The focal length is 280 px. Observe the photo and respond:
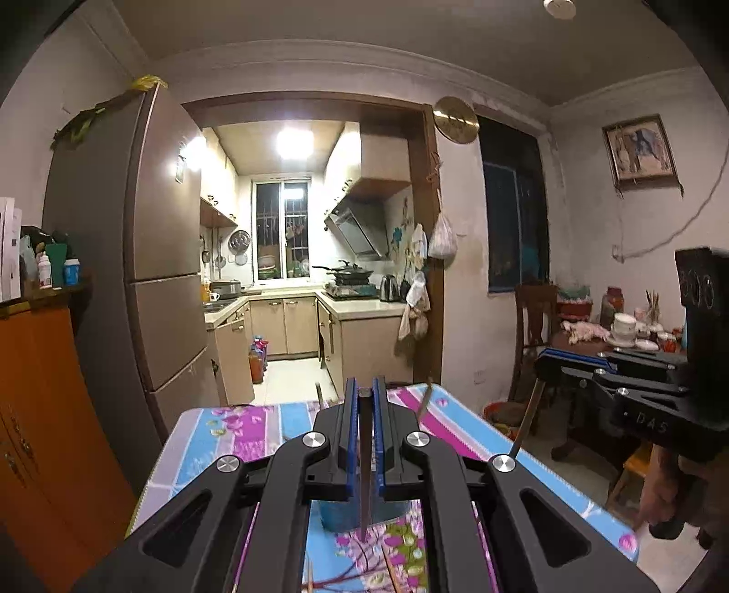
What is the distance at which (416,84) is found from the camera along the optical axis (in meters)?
1.350

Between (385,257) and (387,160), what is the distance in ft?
2.886

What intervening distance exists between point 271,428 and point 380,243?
199.3cm

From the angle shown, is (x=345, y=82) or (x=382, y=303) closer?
(x=345, y=82)

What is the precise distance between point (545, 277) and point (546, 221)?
48.2cm

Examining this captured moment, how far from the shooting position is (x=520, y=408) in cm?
164.3

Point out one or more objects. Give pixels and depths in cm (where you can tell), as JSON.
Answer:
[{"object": "dark chopstick", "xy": [365, 479]}, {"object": "floral tablecloth", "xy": [460, 424], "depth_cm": 61.0}, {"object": "cluttered side table", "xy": [581, 344], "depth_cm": 102.3}, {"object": "blue utensil holder", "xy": [340, 518], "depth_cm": 32.0}, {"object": "wooden chair", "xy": [533, 347], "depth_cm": 179.7}]

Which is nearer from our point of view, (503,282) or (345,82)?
(345,82)

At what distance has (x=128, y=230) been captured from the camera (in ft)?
1.933

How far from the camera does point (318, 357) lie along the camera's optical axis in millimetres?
3178

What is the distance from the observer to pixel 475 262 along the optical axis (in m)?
1.641

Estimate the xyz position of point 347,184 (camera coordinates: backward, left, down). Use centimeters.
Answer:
(-195.4, 11.6, -94.8)

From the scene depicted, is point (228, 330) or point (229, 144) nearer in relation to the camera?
point (228, 330)

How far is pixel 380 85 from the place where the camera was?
1301 millimetres

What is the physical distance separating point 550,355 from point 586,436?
167.6cm

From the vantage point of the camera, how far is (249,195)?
3180 mm

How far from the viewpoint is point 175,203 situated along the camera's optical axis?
835 millimetres

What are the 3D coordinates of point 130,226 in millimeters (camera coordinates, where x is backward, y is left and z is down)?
(-589, 691, -249)
